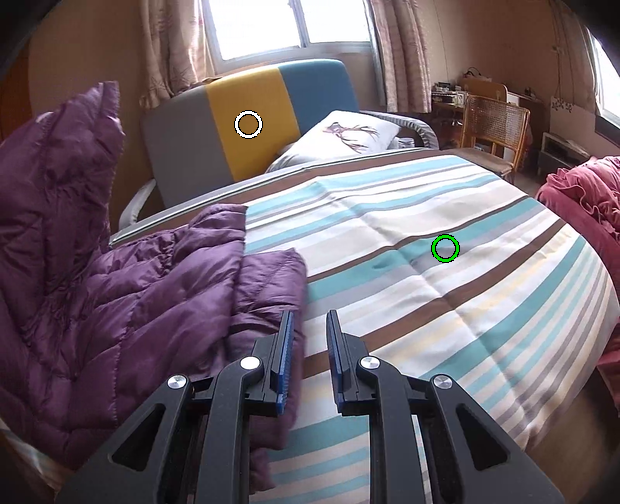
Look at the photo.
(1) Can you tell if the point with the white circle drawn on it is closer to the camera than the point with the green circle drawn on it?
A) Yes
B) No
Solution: B
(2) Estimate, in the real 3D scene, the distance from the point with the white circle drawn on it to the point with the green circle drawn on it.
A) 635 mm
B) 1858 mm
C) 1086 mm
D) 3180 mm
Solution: C
